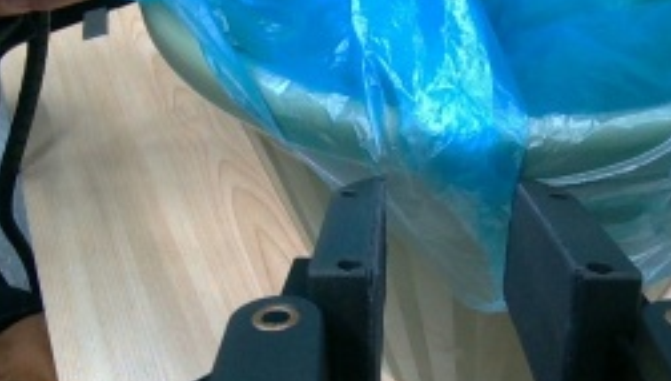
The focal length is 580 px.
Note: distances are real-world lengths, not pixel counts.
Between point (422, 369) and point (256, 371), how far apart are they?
0.621 feet

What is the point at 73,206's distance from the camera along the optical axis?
0.395 meters

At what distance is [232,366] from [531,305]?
48 mm

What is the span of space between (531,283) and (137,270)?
302mm

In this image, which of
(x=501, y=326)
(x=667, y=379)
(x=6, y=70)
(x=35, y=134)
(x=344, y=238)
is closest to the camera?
(x=667, y=379)

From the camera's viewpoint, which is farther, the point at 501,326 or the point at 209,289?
the point at 209,289

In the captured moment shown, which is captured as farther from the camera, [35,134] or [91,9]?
[91,9]

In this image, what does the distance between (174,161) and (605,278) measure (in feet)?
1.212

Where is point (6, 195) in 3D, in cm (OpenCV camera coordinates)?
(-23.0, 0.4, 42.9)

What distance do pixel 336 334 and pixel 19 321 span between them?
1.452 feet

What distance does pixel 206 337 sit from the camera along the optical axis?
0.312 metres

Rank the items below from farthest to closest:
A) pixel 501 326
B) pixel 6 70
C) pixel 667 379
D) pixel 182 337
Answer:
pixel 6 70, pixel 182 337, pixel 501 326, pixel 667 379

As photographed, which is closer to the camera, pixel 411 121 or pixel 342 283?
pixel 342 283

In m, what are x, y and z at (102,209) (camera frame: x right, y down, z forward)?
(-0.149, 0.012, 0.389)

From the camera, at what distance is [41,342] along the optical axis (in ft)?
1.304

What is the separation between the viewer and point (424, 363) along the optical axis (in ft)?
0.753

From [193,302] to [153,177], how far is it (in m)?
0.111

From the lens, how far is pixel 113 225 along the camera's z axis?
378 mm

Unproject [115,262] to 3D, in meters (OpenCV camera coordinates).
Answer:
(-0.129, 0.043, 0.356)

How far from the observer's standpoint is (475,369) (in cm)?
22.0

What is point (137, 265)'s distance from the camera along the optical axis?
0.352 meters

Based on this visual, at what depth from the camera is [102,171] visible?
41.3 cm

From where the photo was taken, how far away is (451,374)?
0.230 m
